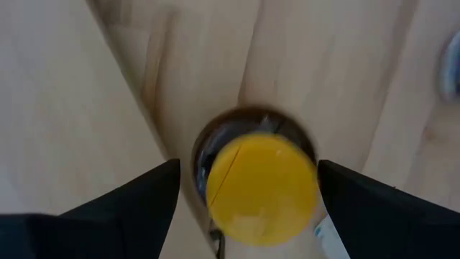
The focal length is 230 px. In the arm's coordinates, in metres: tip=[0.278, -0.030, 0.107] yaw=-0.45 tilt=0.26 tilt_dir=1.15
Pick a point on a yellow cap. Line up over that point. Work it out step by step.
Yellow cap: at (262, 187)
Spot straight below the gripper: (253, 171)
Error right in the image: about 0.003 m
Error up in the image: about -0.003 m
Image right, in the arm's axes = (cos(yaw), sin(yaw)) = (cos(-0.45), sin(-0.45)) = (0.900, -0.435)
Image up, in the arm's axes = (-sin(yaw), cos(yaw)) = (0.435, 0.900)
Move = error right * image right + error up * image up = 0.003 * (0.900, -0.435) + (-0.003) * (0.435, 0.900) = (0.001, -0.004) m
Target = tip + move = (0.278, -0.030) + (0.001, -0.004) = (0.279, -0.034) m
Distance to move = sqrt(0.001^2 + (-0.004)^2) = 0.004 m
Already lined up (within 0.02 m)? 0.004 < 0.02, so yes
